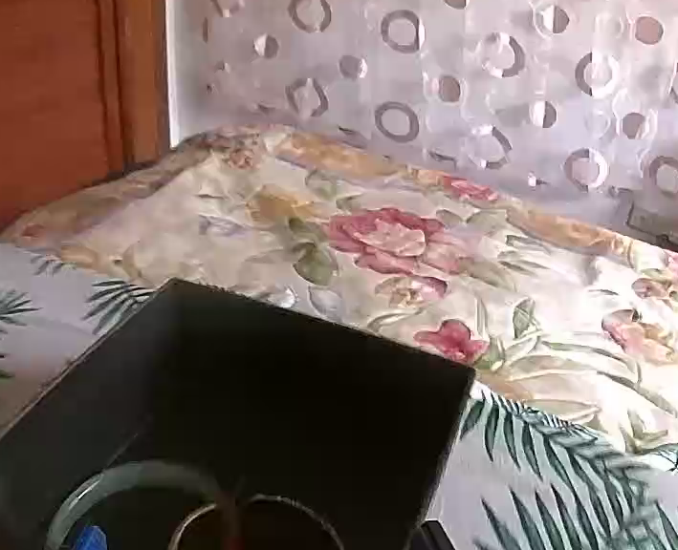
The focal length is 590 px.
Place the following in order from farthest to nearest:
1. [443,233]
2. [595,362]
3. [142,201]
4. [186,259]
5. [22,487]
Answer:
[443,233] → [142,201] → [186,259] → [595,362] → [22,487]

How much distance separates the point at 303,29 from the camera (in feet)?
6.347

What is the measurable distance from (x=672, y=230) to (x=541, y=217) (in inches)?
34.55

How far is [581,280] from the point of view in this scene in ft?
3.317

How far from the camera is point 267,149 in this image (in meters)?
1.289

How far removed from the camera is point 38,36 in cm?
95.3

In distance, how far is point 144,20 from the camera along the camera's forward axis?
1.942m

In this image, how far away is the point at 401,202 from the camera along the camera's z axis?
119.1cm

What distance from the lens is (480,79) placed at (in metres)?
1.814

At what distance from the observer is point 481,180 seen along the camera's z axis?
196.3cm

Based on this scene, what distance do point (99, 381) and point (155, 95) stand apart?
2.179 meters

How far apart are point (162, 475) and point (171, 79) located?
223.2 cm

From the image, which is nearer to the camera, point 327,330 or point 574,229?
point 327,330

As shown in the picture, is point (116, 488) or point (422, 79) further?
point (422, 79)

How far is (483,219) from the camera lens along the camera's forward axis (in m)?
1.173

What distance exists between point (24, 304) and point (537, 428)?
0.290 meters

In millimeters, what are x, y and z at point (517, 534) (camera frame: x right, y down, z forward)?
(73, 97, 207)

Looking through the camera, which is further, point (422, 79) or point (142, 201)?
point (422, 79)

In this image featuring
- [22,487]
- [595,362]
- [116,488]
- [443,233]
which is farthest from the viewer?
[443,233]

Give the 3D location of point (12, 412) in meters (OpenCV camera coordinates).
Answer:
(-0.151, 0.060, 0.238)

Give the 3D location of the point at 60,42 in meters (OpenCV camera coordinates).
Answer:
(-0.522, -0.486, 1.012)

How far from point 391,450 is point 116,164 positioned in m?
1.219

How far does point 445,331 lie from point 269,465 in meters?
0.609
